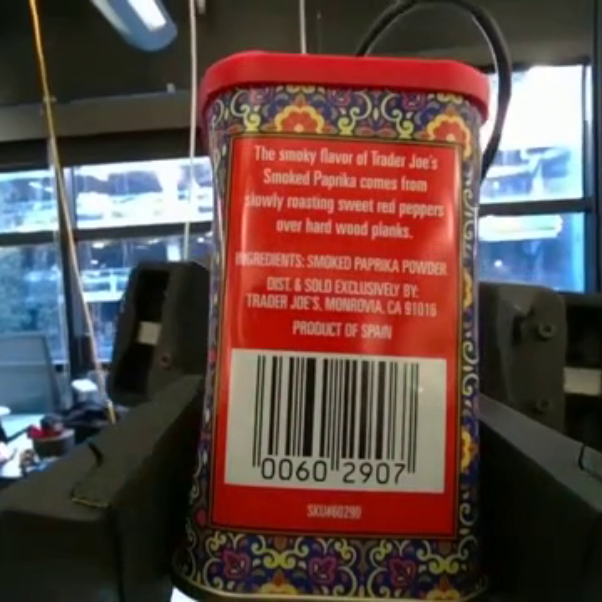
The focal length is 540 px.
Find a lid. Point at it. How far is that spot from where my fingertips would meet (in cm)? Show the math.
Where the fingertips would meet: pixel (314, 401), depth ≈ 11.0 cm
Lid: pixel (253, 67), depth ≈ 8.2 cm
Forward = object depth − fingertip depth = 8.2 − 11.0 = -2.8 cm
Right of the fingertips ≈ -1.2 cm
Down from the fingertips ≈ -5.5 cm
Straight-line distance = √(forward² + right² + down²) = √((-2.8)² + (-1.2)² + (-5.5)²) = 6.3 cm
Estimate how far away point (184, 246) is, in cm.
319.5
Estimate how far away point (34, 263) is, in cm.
324.5
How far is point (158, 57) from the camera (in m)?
2.940
